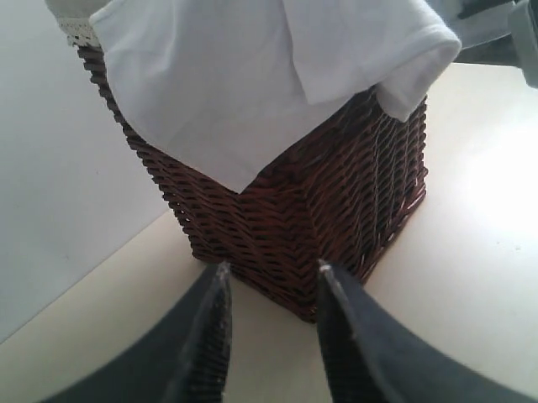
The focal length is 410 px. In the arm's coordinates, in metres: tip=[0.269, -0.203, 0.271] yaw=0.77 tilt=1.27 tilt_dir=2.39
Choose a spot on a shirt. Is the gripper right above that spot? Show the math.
Shirt: pixel (251, 75)
Spot straight below the gripper: below the image
Error right in the image ≈ -0.010 m
Error up in the image ≈ 0.150 m
Image right, in the arm's axes = (cos(yaw), sin(yaw)) = (cos(0.77), sin(0.77)) = (0.718, 0.696)
Image up, in the arm's axes = (-sin(yaw), cos(yaw)) = (-0.696, 0.718)
Move = error right × image right + error up × image up = -0.010 × (0.718, 0.696) + 0.150 × (-0.696, 0.718) = (-0.112, 0.101) m
Target = tip + move = (0.269, -0.203) + (-0.112, 0.101) = (0.157, -0.102) m
Length of the move = √((-0.112)² + 0.101²) = 0.151 m
Lined up (within 0.02 m)? 0.151 ≥ 0.02, so no
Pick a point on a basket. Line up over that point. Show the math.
Basket: pixel (320, 218)
Spot straight below the gripper: below the image
Error right in the image ≈ 0.020 m
Error up in the image ≈ 0.192 m
Image right, in the arm's axes = (cos(yaw), sin(yaw)) = (cos(0.77), sin(0.77)) = (0.718, 0.696)
Image up, in the arm's axes = (-sin(yaw), cos(yaw)) = (-0.696, 0.718)
Move = error right × image right + error up × image up = 0.020 × (0.718, 0.696) + 0.192 × (-0.696, 0.718) = (-0.119, 0.152) m
Target = tip + move = (0.269, -0.203) + (-0.119, 0.152) = (0.150, -0.051) m
Length of the move = √((-0.119)² + 0.152²) = 0.193 m
Lined up already (within 0.02 m)? 0.193 ≥ 0.02, so no
